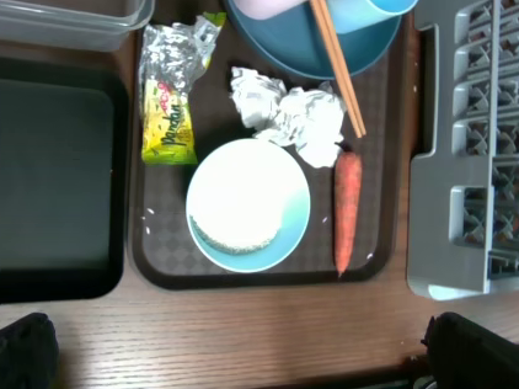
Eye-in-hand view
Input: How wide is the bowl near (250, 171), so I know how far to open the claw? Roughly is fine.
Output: 12 cm
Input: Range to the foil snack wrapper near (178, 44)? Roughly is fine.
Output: 36 cm
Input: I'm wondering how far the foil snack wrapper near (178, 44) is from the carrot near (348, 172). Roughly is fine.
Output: 21 cm
